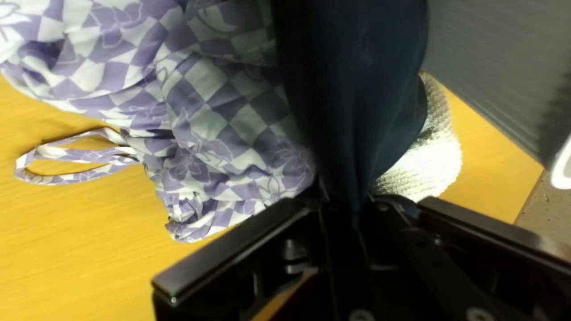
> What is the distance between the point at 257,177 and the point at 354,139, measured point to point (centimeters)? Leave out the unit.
6.3
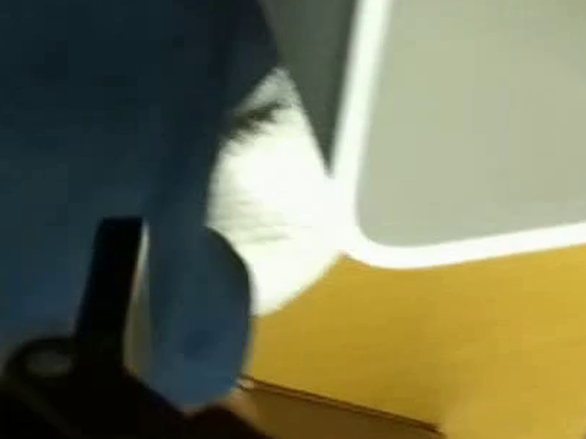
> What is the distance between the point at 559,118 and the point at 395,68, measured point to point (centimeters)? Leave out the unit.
4.7
